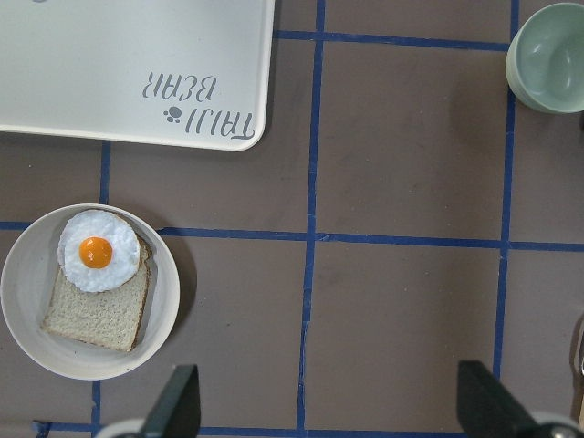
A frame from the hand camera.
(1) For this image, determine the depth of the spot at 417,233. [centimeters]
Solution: 51.4 cm
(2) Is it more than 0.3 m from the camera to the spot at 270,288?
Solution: yep
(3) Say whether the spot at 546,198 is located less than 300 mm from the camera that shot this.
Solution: nope
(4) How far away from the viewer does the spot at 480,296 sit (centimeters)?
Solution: 51.8 cm
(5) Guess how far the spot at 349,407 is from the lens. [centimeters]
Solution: 51.5 cm
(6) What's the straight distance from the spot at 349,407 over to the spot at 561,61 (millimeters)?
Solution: 485 mm
